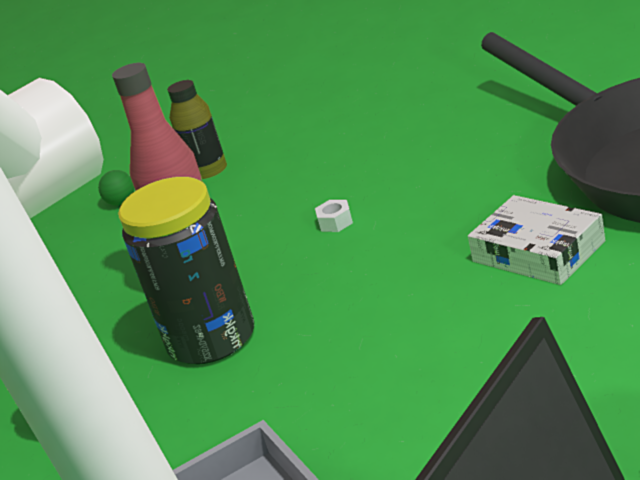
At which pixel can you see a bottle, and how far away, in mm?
(196, 127), 1304 mm

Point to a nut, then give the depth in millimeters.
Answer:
(333, 215), 1161 millimeters

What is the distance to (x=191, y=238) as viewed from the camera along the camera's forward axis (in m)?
0.97

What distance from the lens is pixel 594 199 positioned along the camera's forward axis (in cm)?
107.4

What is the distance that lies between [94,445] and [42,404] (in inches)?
1.08

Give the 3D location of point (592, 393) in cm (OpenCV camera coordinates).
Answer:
(20.2, 11.4, 88.1)

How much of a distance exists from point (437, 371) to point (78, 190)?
23.72 inches

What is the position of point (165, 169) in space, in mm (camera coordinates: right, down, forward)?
(-135, -62, 1040)

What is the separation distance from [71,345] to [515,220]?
0.64 m

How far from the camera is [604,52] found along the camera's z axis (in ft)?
4.47

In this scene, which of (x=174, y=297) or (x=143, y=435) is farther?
(x=174, y=297)

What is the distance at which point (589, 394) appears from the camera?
881 millimetres

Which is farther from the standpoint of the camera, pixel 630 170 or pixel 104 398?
pixel 630 170

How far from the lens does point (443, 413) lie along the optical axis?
35.51 inches

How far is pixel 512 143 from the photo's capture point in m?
1.23

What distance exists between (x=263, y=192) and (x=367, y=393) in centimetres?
38.5

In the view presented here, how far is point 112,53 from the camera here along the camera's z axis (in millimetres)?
1759

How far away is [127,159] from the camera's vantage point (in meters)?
1.43

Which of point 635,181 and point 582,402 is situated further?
point 635,181
